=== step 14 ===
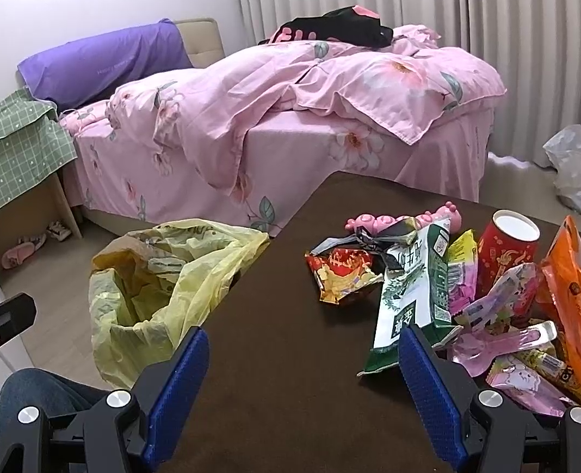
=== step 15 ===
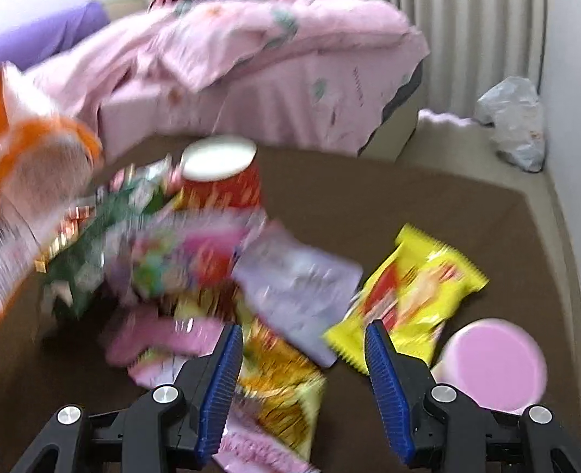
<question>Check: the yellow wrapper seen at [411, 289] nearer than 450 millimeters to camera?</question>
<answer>Yes</answer>
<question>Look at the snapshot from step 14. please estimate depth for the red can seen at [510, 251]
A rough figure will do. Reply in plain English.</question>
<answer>The depth is 253 millimeters.</answer>
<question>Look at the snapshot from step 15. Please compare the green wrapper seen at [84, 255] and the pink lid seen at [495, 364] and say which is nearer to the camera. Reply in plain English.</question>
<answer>The pink lid, it seems.</answer>
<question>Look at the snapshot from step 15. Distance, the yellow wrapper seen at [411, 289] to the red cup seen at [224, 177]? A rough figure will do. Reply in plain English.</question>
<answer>Best guess: 147 millimeters.</answer>
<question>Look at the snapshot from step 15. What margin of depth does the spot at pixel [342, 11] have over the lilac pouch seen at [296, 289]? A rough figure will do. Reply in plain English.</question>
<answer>336 millimeters behind.</answer>
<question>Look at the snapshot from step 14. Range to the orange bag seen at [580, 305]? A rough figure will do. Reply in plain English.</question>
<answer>That's 180 millimeters.</answer>
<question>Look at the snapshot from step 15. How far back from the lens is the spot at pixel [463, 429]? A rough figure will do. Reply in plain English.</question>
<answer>Approximately 58 millimeters.</answer>
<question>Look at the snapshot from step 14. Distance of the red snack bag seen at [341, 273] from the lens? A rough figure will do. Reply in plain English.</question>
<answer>317 millimeters from the camera.</answer>
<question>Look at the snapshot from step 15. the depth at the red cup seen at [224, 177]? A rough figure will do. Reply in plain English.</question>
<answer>Close to 201 millimeters.</answer>
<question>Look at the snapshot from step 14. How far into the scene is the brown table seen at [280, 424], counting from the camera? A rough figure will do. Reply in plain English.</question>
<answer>Estimated at 214 millimeters.</answer>
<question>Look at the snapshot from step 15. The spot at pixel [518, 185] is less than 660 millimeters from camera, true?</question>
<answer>No</answer>
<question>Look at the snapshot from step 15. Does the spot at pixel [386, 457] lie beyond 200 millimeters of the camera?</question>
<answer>No</answer>
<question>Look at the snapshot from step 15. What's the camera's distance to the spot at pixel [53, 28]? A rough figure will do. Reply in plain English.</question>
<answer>The spot at pixel [53, 28] sits about 1430 millimeters away.</answer>
